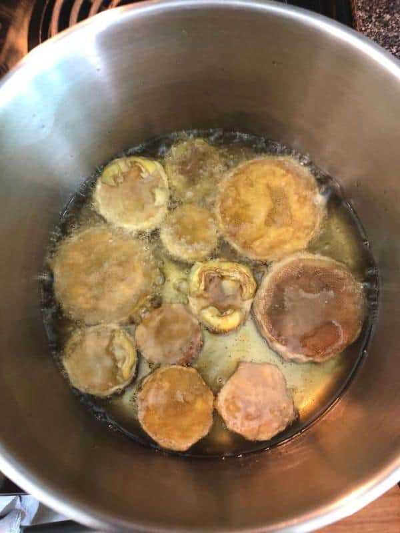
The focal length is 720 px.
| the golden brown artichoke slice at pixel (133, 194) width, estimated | 55 millimeters |
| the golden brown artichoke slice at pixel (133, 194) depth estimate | 508 millimeters |
